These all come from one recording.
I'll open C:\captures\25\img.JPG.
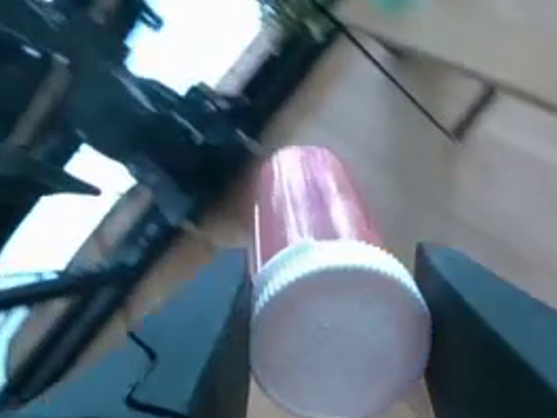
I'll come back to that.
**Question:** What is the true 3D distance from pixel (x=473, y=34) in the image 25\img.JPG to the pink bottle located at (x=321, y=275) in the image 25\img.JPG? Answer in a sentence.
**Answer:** The vector from pixel (x=473, y=34) in the image 25\img.JPG to the pink bottle located at (x=321, y=275) in the image 25\img.JPG has a length of 26.9 cm.

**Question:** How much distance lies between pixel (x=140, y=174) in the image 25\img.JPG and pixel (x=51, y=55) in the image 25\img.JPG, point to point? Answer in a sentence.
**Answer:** Between pixel (x=140, y=174) in the image 25\img.JPG and pixel (x=51, y=55) in the image 25\img.JPG, the distance is 29.4 cm.

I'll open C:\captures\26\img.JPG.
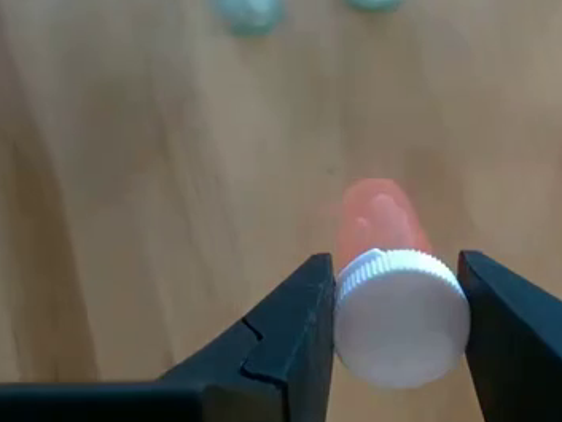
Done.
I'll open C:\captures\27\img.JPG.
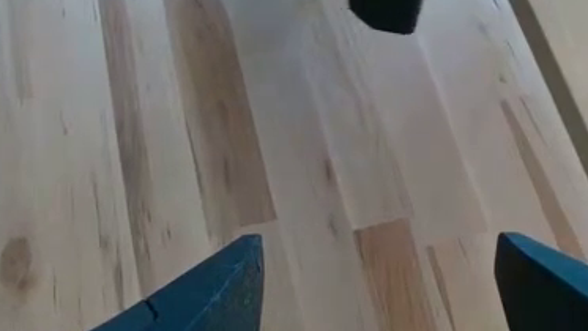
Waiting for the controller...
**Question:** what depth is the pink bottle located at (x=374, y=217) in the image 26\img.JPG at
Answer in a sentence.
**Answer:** From the look of it, the pink bottle located at (x=374, y=217) in the image 26\img.JPG is 16.2 cm from the camera.

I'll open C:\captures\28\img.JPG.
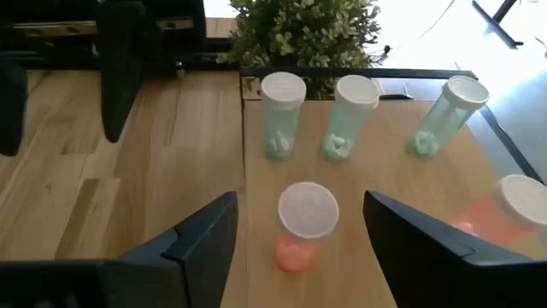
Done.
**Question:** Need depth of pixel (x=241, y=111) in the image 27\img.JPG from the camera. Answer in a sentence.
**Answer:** The z-distance from the camera to pixel (x=241, y=111) in the image 27\img.JPG is 35.3 cm.

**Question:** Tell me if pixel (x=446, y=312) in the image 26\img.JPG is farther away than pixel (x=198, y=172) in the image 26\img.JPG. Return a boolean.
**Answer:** false

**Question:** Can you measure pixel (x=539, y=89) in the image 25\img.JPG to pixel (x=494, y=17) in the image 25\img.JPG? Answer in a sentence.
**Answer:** The direct distance between pixel (x=539, y=89) in the image 25\img.JPG and pixel (x=494, y=17) in the image 25\img.JPG works out to 5.8 cm.

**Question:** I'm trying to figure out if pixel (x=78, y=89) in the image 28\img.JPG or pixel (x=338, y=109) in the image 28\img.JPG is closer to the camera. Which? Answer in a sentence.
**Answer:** From the camera's viewpoint, the closer of pixel (x=78, y=89) in the image 28\img.JPG and pixel (x=338, y=109) in the image 28\img.JPG is pixel (x=338, y=109) in the image 28\img.JPG.

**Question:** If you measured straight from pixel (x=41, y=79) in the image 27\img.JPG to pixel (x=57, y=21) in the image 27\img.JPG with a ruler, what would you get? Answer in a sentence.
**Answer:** The real-world distance between pixel (x=41, y=79) in the image 27\img.JPG and pixel (x=57, y=21) in the image 27\img.JPG is approximately 4.6 cm.

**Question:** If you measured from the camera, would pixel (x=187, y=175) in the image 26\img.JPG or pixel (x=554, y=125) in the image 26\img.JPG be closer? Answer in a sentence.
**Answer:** Of pixel (x=187, y=175) in the image 26\img.JPG and pixel (x=554, y=125) in the image 26\img.JPG, the one in front from the camera's view is pixel (x=554, y=125) in the image 26\img.JPG.

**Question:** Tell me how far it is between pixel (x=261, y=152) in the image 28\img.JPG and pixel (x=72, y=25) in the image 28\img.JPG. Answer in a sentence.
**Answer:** The estimated distance from pixel (x=72, y=25) in the image 28\img.JPG to pixel (x=261, y=152) in the image 28\img.JPG is 15.0 cm.

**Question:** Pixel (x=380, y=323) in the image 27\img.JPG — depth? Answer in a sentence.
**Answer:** The distance from the camera to pixel (x=380, y=323) in the image 27\img.JPG is 30.7 cm.

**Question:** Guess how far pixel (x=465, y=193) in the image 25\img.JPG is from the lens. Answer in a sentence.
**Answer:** In camera coordinates, pixel (x=465, y=193) in the image 25\img.JPG has a depth of 48.5 cm.

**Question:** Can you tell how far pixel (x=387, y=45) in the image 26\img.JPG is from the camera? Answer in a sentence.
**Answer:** Pixel (x=387, y=45) in the image 26\img.JPG lies at roughly 17.6 cm from the camera.

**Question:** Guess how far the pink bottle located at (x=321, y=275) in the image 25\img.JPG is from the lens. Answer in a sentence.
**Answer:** The camera sees the pink bottle located at (x=321, y=275) in the image 25\img.JPG at a depth of 9.3 cm.

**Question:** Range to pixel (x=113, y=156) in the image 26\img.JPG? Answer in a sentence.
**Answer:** From the lens, pixel (x=113, y=156) in the image 26\img.JPG is about 33.6 cm away.

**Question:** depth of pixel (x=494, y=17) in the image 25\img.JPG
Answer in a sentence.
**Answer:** Relative to the camera, pixel (x=494, y=17) in the image 25\img.JPG sits at a depth of 32.3 cm.

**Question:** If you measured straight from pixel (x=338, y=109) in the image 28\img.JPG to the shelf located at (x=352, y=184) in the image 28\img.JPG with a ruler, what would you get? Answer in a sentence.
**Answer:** distance from pixel (x=338, y=109) in the image 28\img.JPG to the shelf located at (x=352, y=184) in the image 28\img.JPG is roughly 5.7 cm

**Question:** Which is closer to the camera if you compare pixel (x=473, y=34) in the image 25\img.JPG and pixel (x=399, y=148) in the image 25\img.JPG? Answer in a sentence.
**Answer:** From the camera's viewpoint, the closer of pixel (x=473, y=34) in the image 25\img.JPG and pixel (x=399, y=148) in the image 25\img.JPG is pixel (x=473, y=34) in the image 25\img.JPG.

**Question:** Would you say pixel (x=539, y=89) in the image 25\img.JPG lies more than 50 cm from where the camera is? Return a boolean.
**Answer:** false

